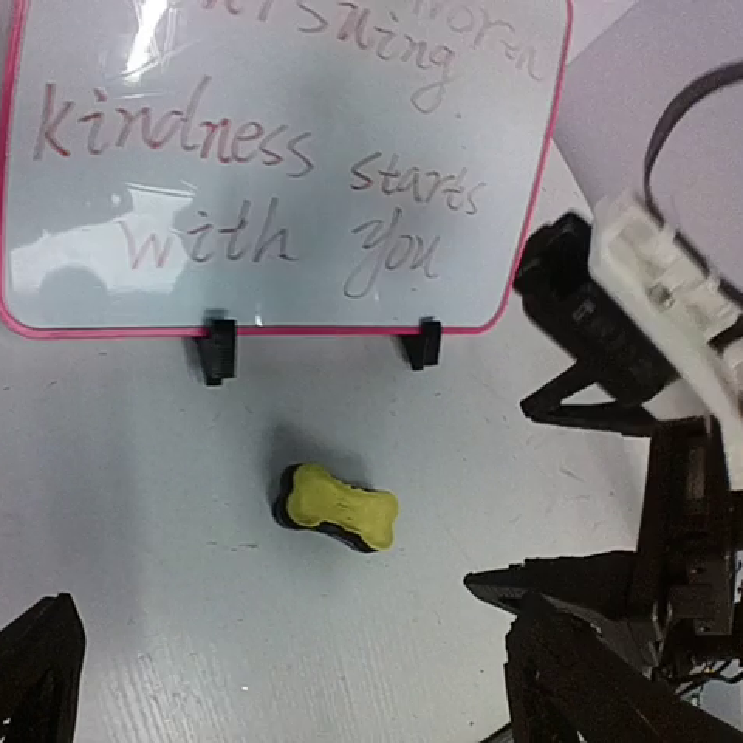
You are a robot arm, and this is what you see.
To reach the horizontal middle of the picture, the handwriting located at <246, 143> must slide right.
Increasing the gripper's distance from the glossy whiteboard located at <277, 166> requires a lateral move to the right.
